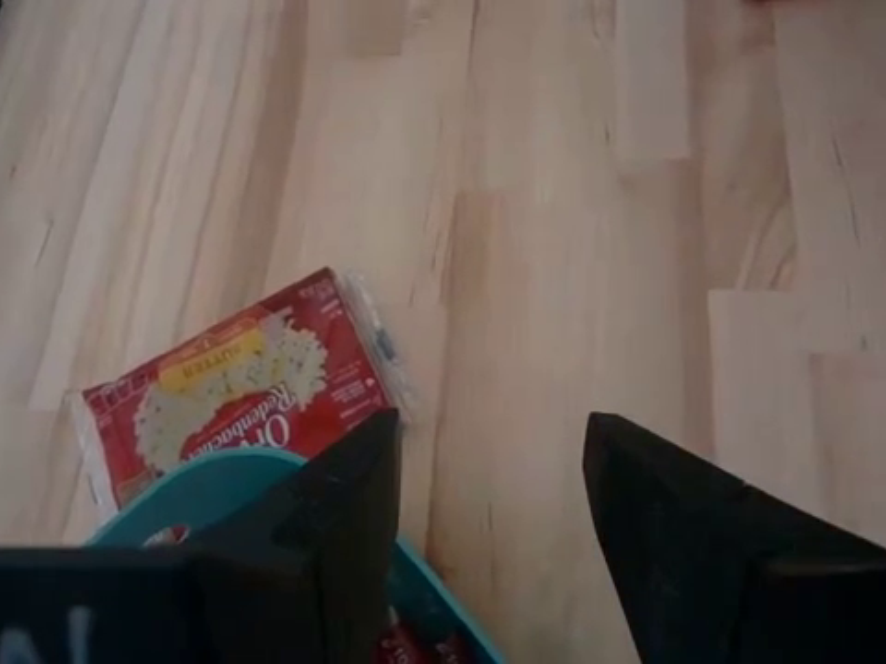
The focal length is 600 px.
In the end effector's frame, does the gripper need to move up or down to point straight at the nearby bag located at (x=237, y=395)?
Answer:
down
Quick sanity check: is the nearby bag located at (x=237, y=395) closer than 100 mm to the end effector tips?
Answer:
no
